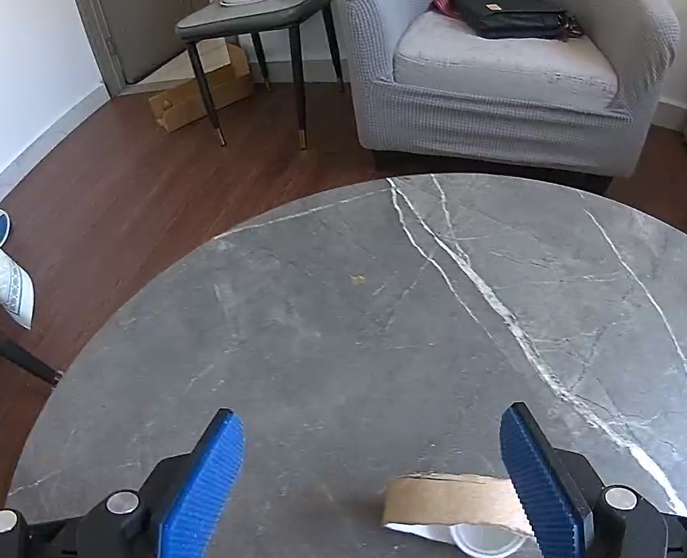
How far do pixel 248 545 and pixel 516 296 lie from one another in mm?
175

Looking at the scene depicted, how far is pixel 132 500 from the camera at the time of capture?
0.232 ft

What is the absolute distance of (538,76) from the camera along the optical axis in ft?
2.537

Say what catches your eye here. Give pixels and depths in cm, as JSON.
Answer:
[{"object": "cardboard tape roll", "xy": [449, 501], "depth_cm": 12.7}, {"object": "round grey worktop", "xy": [445, 312], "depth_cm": 21.9}]

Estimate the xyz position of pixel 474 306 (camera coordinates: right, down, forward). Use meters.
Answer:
(0.066, 0.014, 0.219)

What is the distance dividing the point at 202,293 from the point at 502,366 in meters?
0.166

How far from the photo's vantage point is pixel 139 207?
1.231 m

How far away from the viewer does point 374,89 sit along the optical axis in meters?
0.909

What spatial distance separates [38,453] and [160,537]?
18.9 cm

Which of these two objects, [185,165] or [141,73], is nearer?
[185,165]

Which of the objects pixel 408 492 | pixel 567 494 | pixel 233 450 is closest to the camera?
pixel 567 494

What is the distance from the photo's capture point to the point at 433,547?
0.482ft

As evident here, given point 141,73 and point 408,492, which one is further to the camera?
point 141,73

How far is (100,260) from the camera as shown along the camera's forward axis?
3.612 feet

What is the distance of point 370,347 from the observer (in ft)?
0.696

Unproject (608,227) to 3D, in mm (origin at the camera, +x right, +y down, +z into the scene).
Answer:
(165, -33, 244)

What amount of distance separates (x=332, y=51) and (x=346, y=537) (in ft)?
5.051

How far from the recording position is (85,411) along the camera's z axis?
0.671 ft
